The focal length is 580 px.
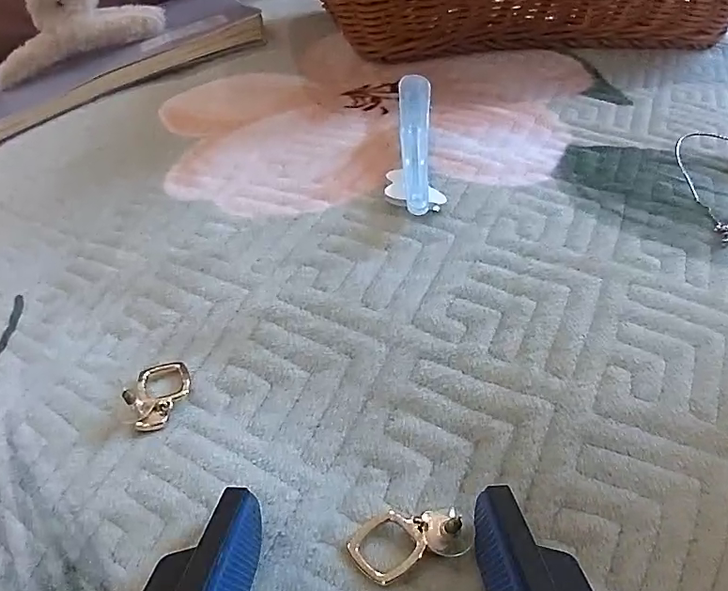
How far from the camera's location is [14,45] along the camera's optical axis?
42.4cm

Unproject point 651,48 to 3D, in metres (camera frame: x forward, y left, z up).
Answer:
(0.295, -0.169, 0.152)

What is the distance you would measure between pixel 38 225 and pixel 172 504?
161 mm

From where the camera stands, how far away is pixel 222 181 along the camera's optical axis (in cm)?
22.1

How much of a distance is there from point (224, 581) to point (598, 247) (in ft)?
0.463

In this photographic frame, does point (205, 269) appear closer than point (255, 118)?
Yes

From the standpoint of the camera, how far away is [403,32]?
27.0cm

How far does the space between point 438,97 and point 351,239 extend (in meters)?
0.109

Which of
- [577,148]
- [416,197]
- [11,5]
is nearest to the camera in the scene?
[416,197]

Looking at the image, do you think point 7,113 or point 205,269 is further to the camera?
point 7,113

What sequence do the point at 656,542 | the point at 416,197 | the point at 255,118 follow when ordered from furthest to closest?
the point at 255,118 → the point at 416,197 → the point at 656,542

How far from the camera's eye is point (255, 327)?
16.1cm

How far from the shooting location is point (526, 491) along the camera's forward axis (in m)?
0.117

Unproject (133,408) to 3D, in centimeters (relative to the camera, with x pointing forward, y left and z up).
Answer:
(14.4, 6.2, -2.9)

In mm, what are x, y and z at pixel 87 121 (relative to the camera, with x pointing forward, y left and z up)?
(298, 158, 103)

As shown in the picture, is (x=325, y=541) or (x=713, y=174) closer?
(x=325, y=541)

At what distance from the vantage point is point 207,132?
259mm

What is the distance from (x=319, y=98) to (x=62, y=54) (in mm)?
221

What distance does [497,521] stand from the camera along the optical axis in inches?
3.84

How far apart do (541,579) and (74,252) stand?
0.643ft

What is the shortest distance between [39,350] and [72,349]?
0.014m

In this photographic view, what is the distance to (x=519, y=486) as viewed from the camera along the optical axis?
4.66 inches

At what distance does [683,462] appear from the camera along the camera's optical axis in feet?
0.375
